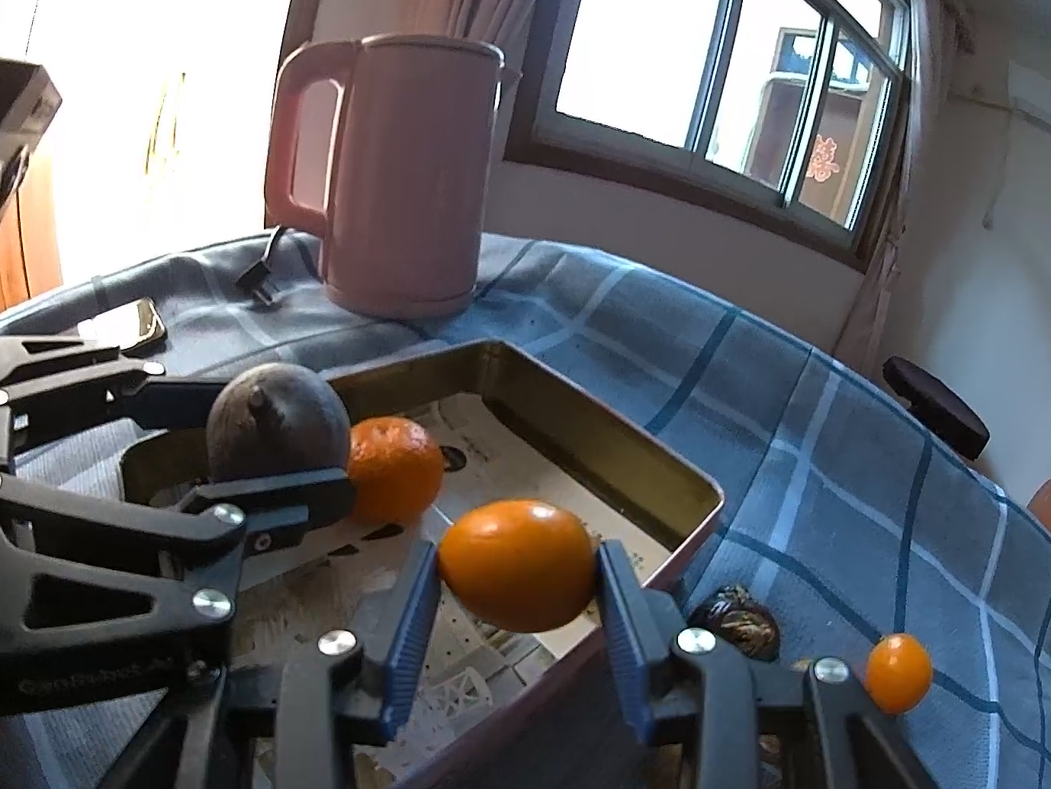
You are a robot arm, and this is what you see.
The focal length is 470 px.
1. Treating the image as a 2D array with row 0 at the bottom, is the orange at (516, 565) in a higher-numbered row than the pink kettle?
No
2. If the camera's view of one object were obstructed by the other after lining them up, which would be doing the obstructing, the orange at (516, 565) or the pink kettle?
The orange
3. Does the pink kettle fail to be farther from the camera than the orange at (516, 565)?
No
